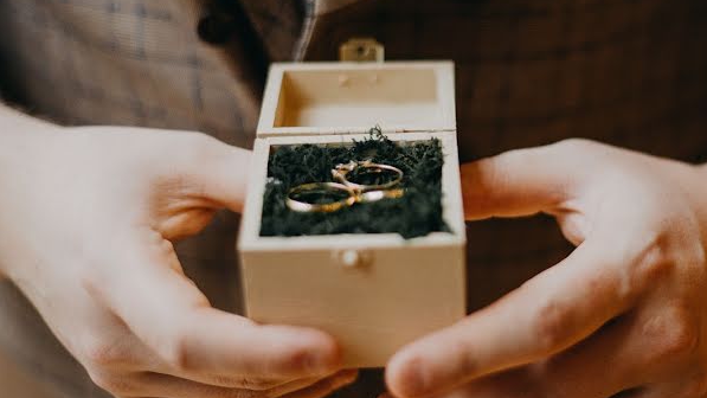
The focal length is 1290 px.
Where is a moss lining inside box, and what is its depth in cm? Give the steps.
Pixel: (359, 214)
Edge pixels: (264, 191), (439, 186)
Apparent span = sqrt((439 - 264)**2 + (191 - 186)**2) = 175 px
Actual span ~ 4.4 cm
Distance = focal length * actual span / apparent span = 1290 * 4.4 / 175 = 32.4 cm
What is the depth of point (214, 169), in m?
0.340
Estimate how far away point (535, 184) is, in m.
0.342
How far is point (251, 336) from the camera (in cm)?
30.3
